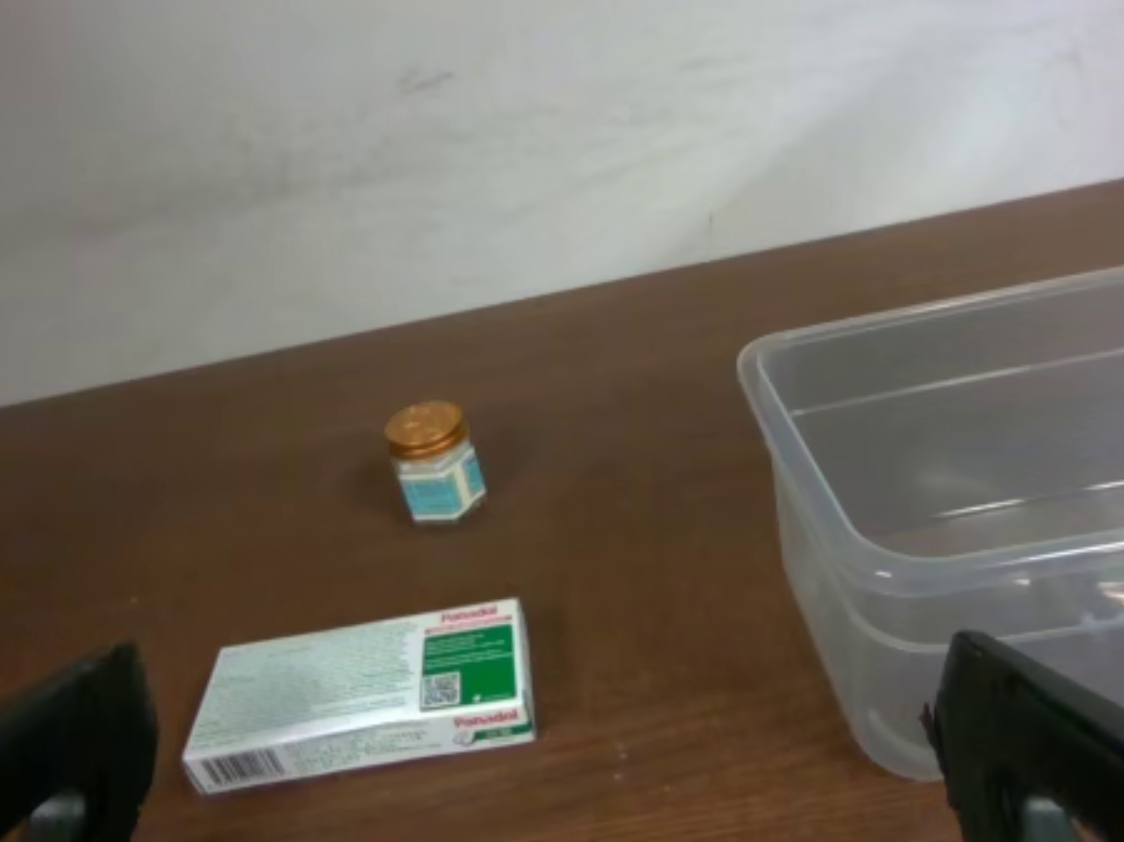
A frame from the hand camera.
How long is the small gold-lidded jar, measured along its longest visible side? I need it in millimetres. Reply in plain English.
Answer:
Based on the photo, the length of the small gold-lidded jar is estimated at 59 mm.
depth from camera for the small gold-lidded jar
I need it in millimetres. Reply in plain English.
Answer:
The depth of the small gold-lidded jar is 389 mm.
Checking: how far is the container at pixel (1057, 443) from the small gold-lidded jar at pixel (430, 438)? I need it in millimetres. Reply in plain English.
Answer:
The real-world distance between the container at pixel (1057, 443) and the small gold-lidded jar at pixel (430, 438) is approximately 269 mm.
